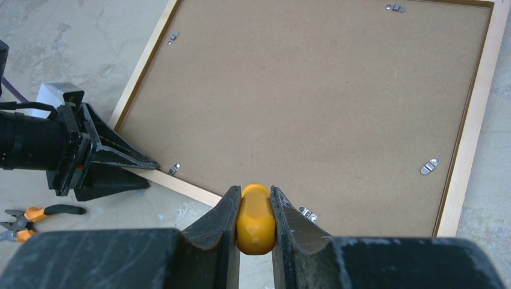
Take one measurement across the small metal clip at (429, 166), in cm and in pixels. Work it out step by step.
Physical size ≈ 2.3 cm
Opposite edges: (422, 174), (437, 158)
Size in the image = √((437 - 422)² + (174 - 158)²) = 22 px
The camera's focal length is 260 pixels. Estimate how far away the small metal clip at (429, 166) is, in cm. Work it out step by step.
Distance = focal length × physical size / size in the image = 260 × 2.3 / 22 = 27.2 cm
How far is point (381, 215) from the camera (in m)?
0.269
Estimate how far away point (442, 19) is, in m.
0.305
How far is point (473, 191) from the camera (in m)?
0.260
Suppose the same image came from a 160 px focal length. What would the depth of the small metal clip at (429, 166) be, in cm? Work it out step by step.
Distance = focal length × physical size / size in the image = 160 × 2.3 / 22 = 16.7 cm
